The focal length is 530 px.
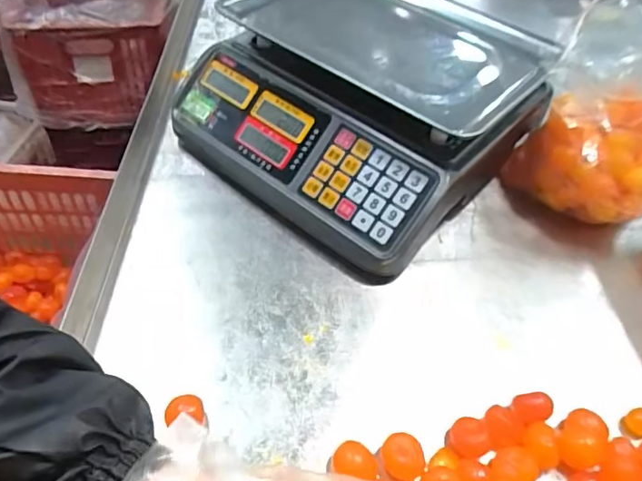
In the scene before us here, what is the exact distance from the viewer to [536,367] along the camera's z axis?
47.8 centimetres

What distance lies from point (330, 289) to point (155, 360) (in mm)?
175

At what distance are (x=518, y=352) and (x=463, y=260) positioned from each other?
113 mm

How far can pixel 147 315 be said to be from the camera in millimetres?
480

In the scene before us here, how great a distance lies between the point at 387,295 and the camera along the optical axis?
1.708ft

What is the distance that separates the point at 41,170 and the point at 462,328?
24.04 inches

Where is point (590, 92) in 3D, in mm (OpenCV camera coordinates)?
(274, -151, 538)

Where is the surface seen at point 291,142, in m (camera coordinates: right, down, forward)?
(-0.032, -0.104, 0.560)

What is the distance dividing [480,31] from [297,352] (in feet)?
1.426

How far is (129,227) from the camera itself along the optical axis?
1.802 ft

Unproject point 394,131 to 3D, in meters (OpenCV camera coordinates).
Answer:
(0.074, -0.111, 0.533)

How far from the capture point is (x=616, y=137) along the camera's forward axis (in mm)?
557

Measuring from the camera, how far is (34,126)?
1.600 meters

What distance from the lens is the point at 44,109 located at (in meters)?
1.184

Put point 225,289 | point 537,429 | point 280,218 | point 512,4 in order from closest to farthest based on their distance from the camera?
point 537,429 < point 225,289 < point 280,218 < point 512,4

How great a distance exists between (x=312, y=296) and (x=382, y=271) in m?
0.071

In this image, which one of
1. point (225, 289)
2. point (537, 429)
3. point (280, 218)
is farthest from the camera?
point (280, 218)

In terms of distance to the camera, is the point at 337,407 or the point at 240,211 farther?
the point at 240,211

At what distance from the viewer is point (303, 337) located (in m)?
0.480

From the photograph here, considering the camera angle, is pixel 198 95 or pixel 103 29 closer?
pixel 198 95

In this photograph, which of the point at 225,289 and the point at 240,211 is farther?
the point at 240,211

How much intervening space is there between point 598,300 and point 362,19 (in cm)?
42.0

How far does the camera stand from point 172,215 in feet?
1.850
